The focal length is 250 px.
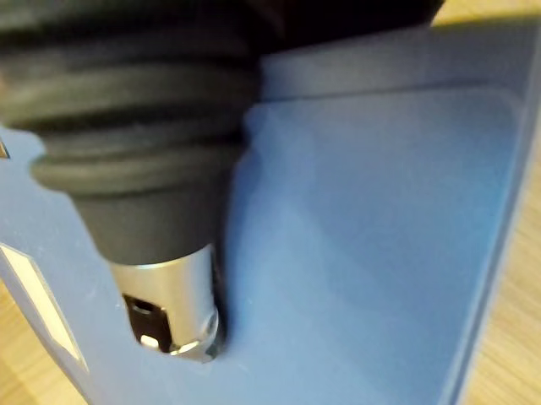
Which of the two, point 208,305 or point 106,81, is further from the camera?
point 208,305

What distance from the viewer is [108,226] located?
0.079 metres

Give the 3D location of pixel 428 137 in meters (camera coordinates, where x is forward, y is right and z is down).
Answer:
(0.077, 0.051, -0.023)

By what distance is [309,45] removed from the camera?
0.068m

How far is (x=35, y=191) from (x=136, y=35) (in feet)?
0.684

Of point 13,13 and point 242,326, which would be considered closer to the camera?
point 13,13

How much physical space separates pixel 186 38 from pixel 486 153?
2.93 inches

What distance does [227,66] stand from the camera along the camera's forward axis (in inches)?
2.31

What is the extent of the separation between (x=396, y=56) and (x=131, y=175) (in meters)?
0.072

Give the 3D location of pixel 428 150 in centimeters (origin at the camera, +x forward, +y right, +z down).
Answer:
(8.0, 5.2, -1.9)

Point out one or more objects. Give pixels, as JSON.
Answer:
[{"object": "blue folder", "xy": [363, 211]}]

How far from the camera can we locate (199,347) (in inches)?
5.14

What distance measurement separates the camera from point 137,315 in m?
0.121

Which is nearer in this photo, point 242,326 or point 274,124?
point 274,124

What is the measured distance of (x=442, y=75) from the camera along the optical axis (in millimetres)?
60

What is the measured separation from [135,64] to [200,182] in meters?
0.034

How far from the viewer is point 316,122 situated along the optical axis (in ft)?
0.270

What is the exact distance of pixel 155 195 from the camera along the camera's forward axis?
0.073 meters
